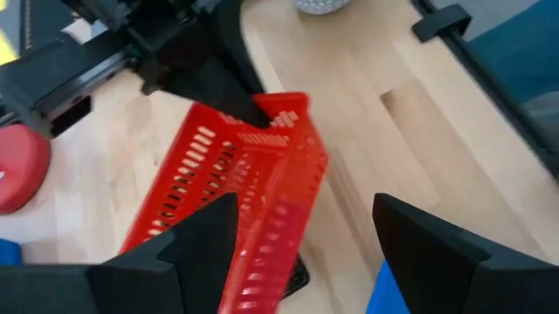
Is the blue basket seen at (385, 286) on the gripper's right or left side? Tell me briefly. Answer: My answer: right.
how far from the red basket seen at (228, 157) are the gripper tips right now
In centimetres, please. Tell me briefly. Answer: 13.2 cm away.
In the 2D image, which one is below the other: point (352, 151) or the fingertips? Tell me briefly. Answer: In the 2D image, the fingertips are below point (352, 151).
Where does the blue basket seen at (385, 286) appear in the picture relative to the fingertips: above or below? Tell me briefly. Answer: The blue basket seen at (385, 286) appears below the fingertips in the picture.
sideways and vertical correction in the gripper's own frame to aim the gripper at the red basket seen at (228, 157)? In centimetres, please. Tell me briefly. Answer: Go 5.4 cm left and 2.2 cm down.
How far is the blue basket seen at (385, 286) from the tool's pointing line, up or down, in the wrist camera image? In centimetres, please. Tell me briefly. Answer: 10.7 cm down.
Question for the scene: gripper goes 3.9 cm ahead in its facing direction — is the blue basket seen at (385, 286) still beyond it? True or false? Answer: True.
